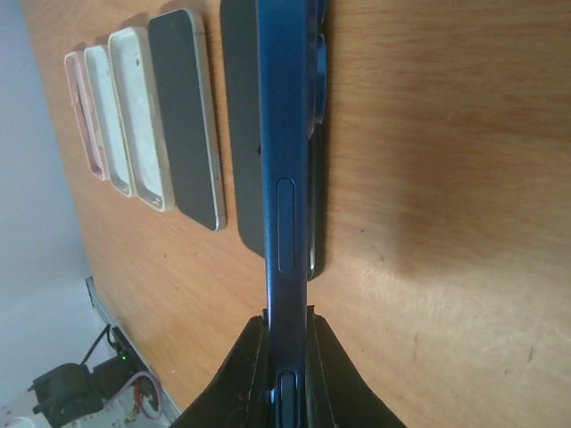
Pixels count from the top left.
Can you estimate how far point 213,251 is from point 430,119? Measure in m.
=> ~0.205 m
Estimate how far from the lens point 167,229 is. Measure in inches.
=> It's 13.8 in away.
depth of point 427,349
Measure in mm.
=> About 151 mm from the camera.
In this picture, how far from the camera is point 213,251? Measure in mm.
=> Around 285 mm.
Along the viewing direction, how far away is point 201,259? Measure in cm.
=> That's 30.8 cm.
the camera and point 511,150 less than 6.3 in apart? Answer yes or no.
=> Yes.
